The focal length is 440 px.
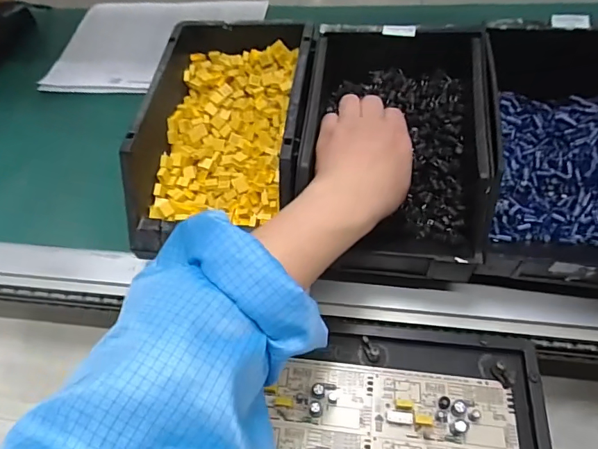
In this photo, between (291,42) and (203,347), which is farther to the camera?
(291,42)

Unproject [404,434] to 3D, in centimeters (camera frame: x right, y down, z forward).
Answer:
(8.2, 16.2, 33.8)

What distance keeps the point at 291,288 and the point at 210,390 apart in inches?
2.66

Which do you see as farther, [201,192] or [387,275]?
[201,192]

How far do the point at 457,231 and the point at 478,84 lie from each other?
0.410 ft

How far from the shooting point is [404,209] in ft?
1.32

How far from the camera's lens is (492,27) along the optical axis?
403 millimetres

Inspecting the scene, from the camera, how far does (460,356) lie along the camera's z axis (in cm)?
36.7

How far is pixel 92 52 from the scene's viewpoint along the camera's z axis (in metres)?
0.67

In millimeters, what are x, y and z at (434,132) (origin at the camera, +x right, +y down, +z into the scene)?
(128, -87, 414)

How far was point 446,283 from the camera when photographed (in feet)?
1.28

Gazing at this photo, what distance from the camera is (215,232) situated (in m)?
0.26

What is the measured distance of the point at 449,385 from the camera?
355mm

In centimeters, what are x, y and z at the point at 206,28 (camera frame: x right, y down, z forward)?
(-9.9, -21.0, 46.8)

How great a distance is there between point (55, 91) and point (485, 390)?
64.6 cm

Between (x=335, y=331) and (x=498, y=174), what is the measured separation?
0.18 m

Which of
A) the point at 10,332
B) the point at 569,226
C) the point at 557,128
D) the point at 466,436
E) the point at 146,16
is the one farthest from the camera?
the point at 146,16

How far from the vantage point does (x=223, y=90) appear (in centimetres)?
47.0

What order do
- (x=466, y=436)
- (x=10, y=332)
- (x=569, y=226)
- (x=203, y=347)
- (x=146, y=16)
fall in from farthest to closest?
(x=146, y=16) → (x=10, y=332) → (x=569, y=226) → (x=466, y=436) → (x=203, y=347)

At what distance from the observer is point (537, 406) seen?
0.33m

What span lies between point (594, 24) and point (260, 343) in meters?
0.40

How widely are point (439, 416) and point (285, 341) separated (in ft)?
0.54

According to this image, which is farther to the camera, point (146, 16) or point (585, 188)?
point (146, 16)
